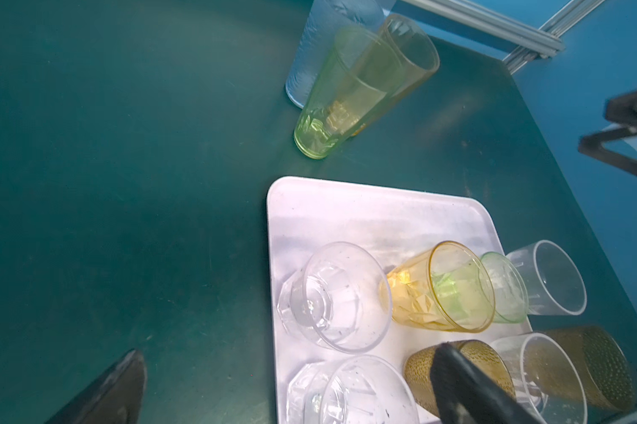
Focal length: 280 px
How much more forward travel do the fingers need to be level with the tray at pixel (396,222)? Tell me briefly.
Roughly 10.7 inches ahead of the tips.

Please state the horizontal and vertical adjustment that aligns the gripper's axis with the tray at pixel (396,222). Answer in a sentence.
Move the gripper 6.1 inches right and 4.7 inches down.

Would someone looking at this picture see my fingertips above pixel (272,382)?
Yes.

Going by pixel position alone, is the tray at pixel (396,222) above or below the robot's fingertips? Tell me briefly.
In the image, the tray at pixel (396,222) is above the robot's fingertips.

